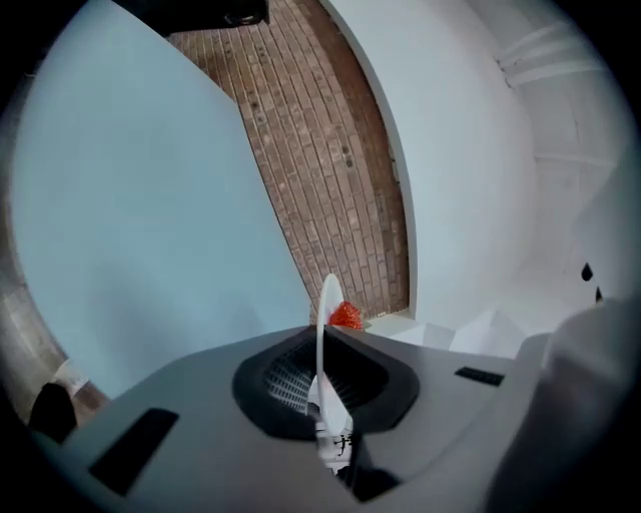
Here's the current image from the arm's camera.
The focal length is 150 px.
Input: which is deeper pixel <299, 277> or pixel <220, 307>
Answer in JSON.
Output: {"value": "pixel <299, 277>"}
Input: distance from camera to pixel <226, 194>? Give it in mm. Answer in JSON.
Output: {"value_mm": 366}
Input: Which of pixel <450, 196> or pixel <249, 191> is the shorter distance from the camera? Answer in JSON.
Output: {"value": "pixel <249, 191>"}
